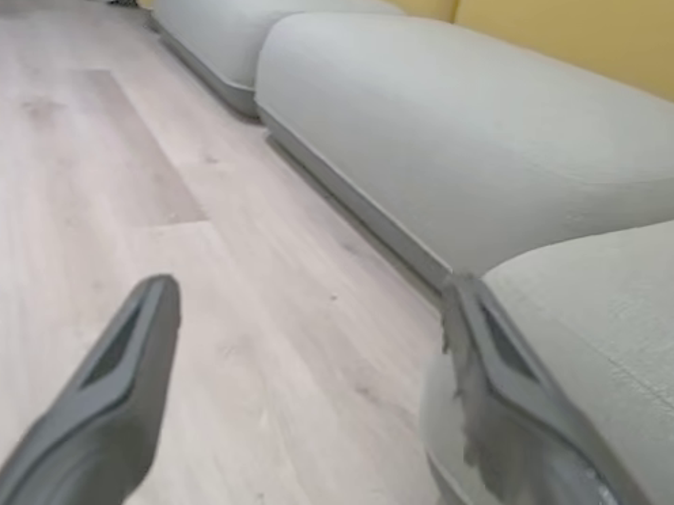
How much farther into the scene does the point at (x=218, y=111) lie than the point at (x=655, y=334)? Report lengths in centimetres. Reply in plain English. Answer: I'd say 144.2 cm.
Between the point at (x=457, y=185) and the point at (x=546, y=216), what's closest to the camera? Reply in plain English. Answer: The point at (x=546, y=216) is closer to the camera.
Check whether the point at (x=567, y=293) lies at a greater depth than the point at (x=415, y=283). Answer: no
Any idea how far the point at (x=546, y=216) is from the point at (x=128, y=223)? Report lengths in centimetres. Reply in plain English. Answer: That's roughly 82.1 cm.
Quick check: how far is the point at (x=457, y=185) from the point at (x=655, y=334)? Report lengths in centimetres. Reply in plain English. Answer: Estimated: 54.6 cm.
